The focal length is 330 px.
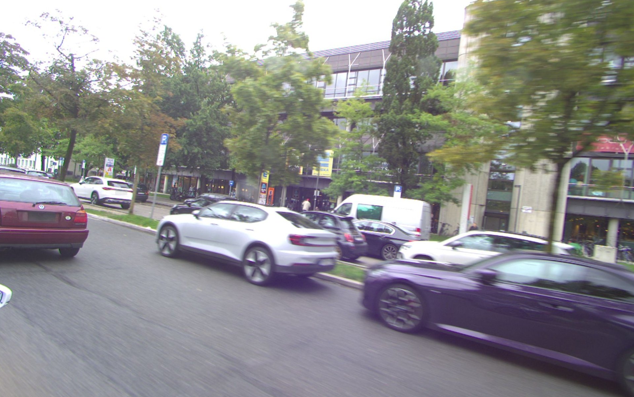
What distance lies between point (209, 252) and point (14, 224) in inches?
120

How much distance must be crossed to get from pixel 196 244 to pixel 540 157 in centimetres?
700

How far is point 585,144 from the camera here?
19.3 feet

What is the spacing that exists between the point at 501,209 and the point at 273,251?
2755 cm

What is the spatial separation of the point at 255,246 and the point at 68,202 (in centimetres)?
359

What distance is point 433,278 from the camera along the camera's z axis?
14.7 feet

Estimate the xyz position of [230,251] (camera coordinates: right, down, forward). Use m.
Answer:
(-1.74, 1.03, 6.58)

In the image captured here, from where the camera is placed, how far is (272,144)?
9299 mm

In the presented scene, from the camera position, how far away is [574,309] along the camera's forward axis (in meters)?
3.70

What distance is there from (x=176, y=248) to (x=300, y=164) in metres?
4.91

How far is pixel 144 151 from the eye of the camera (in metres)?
13.6

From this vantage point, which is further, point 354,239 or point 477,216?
point 477,216

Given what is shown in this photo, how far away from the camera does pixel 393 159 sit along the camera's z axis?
2575cm

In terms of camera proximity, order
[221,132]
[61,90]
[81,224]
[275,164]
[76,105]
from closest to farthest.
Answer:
[81,224], [275,164], [61,90], [76,105], [221,132]

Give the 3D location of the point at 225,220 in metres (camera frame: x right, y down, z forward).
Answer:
(-1.91, 0.45, 6.88)

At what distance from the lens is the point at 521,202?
2654 cm

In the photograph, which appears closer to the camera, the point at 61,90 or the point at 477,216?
the point at 61,90

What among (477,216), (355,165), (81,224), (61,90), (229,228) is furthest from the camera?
(477,216)

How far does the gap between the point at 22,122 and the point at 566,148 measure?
27.0 m

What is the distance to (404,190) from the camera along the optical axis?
84.4ft

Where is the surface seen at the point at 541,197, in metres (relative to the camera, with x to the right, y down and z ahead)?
(17.81, -0.05, 25.85)

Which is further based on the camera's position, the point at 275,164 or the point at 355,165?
the point at 355,165

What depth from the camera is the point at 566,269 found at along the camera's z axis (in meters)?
4.65
